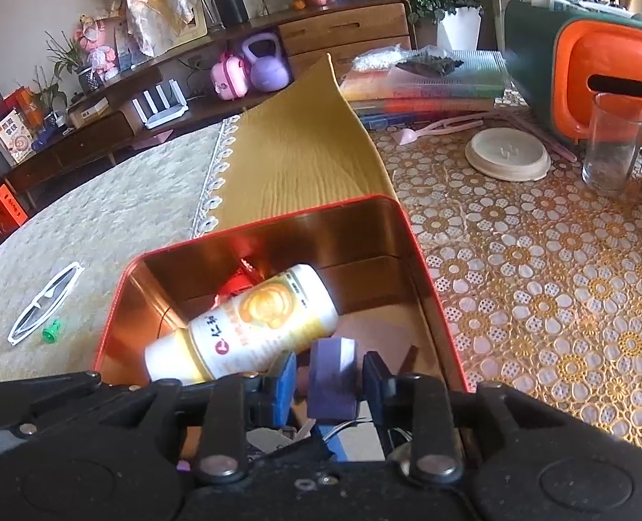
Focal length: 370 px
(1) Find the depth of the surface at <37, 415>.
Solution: Roughly 4.2 in from the viewpoint.
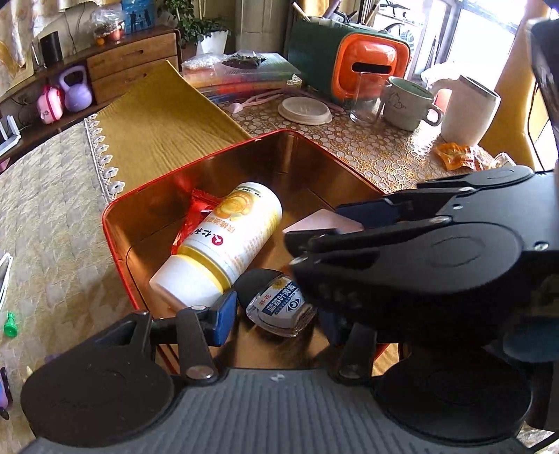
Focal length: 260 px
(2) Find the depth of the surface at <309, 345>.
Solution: Roughly 6.9 in from the viewpoint.
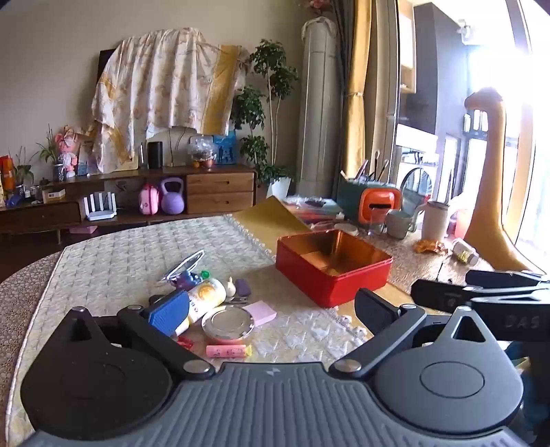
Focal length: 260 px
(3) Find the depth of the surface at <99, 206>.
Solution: Roughly 66.9 in from the viewpoint.
